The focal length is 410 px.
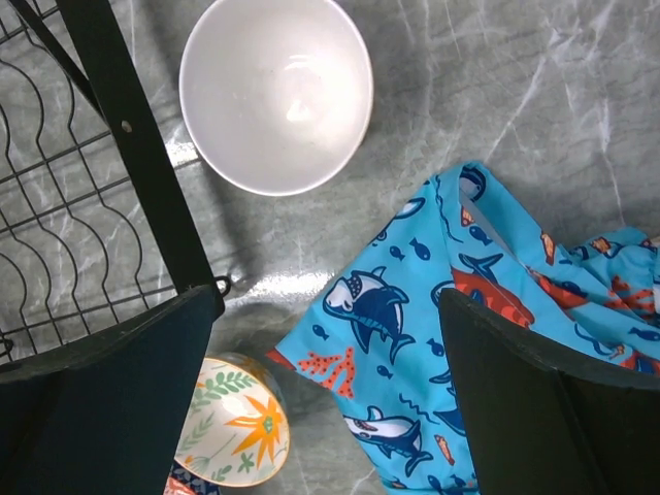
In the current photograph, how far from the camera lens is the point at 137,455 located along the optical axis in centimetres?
9.5

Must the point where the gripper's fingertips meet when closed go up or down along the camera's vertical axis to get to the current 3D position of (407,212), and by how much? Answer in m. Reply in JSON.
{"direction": "up", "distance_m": 0.041}

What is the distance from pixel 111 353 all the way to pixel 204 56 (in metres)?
0.209

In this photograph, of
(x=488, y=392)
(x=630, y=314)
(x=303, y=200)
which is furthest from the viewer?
(x=303, y=200)

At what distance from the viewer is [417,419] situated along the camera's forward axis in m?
0.320

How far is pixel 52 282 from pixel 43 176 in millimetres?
102

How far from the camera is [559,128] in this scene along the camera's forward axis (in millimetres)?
259

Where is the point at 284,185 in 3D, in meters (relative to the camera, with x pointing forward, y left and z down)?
(0.251, 0.033, -0.037)

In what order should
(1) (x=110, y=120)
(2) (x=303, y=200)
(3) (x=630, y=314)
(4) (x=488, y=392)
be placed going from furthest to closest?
(2) (x=303, y=200), (1) (x=110, y=120), (3) (x=630, y=314), (4) (x=488, y=392)

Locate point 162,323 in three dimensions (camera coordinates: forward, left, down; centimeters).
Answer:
(10.8, 4.7, 2.1)

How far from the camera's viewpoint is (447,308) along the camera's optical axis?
137 millimetres

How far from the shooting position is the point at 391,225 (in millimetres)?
288

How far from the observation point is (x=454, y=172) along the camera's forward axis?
25.7 cm

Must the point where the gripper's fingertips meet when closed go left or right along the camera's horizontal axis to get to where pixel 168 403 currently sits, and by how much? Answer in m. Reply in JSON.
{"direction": "left", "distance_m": 0.042}

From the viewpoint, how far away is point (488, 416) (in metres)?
0.100

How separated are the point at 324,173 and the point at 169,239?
123 millimetres

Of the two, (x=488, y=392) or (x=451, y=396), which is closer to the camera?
(x=488, y=392)

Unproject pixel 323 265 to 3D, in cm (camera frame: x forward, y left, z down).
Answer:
(32.0, 1.2, 1.6)

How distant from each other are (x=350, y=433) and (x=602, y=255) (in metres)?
0.249

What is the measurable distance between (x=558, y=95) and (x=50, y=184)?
408 millimetres

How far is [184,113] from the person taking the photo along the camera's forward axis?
243 millimetres

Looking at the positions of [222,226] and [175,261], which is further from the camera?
[222,226]

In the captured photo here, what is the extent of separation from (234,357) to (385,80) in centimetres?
23.3

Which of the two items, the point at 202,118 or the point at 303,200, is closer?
the point at 202,118

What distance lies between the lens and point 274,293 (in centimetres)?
33.6

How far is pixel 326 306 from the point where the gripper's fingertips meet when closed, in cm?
14.9

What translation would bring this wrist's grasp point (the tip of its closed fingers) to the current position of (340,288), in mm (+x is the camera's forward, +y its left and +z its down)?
(144, -7, 12)
